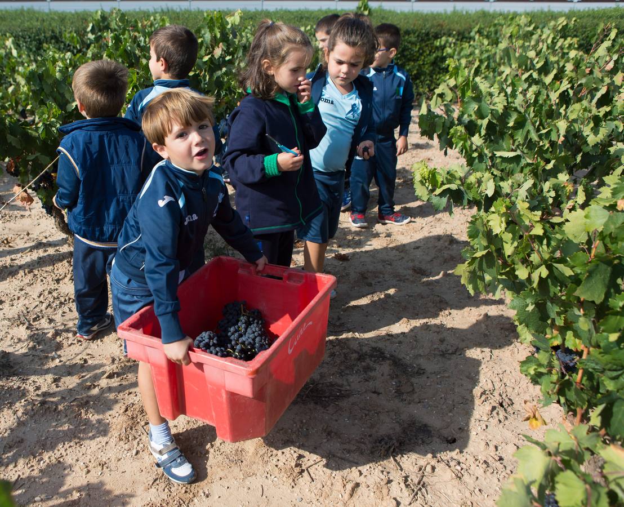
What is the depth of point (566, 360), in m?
2.684
